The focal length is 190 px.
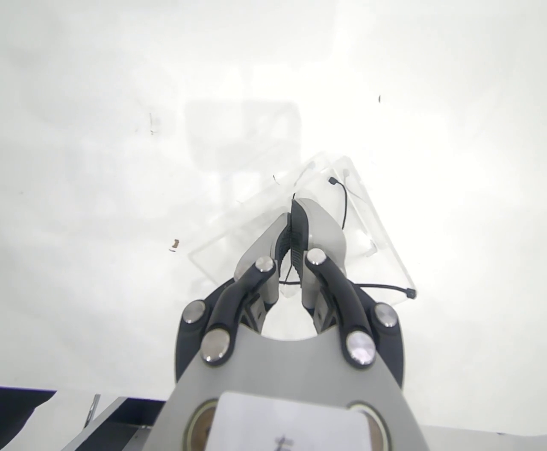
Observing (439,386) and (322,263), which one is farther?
(439,386)

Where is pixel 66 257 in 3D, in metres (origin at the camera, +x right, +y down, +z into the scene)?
(-0.166, 0.035, 0.142)

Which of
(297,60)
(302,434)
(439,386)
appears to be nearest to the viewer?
(302,434)

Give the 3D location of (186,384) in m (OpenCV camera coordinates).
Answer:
(-0.028, 0.047, 0.052)

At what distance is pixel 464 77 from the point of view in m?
0.108

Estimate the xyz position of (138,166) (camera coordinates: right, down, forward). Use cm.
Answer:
(-9.6, -2.8, 12.1)

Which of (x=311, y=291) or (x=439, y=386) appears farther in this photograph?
(x=439, y=386)

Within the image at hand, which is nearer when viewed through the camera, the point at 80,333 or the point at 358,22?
the point at 358,22

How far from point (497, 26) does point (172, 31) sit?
0.564 ft

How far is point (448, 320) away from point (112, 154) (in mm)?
295

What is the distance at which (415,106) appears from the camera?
113 millimetres

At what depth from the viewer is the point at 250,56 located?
0.103 meters

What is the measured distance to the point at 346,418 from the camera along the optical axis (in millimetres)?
46

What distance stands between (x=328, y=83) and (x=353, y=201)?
7.4 centimetres

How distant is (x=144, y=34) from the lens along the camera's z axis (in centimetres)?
9.9

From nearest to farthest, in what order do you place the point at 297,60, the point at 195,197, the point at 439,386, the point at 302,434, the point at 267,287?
the point at 302,434
the point at 267,287
the point at 297,60
the point at 195,197
the point at 439,386

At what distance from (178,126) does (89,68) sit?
0.051 m

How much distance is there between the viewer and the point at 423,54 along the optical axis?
0.343 ft

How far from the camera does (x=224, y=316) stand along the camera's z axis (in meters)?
0.065

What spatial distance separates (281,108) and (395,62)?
6.7 cm

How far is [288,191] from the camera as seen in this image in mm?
129

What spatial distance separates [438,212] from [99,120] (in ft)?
0.744

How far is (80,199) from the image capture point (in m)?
0.127
